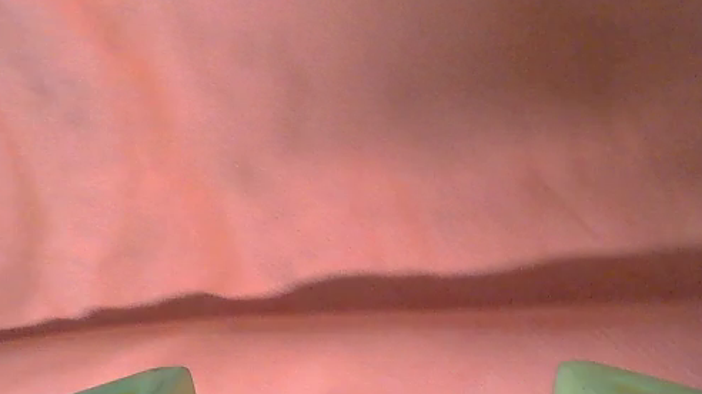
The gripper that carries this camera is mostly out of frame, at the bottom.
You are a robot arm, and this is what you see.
How far are the fingers' ends from the orange fabric near (238, 70), in mm? Answer in JSON.
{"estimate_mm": 124}
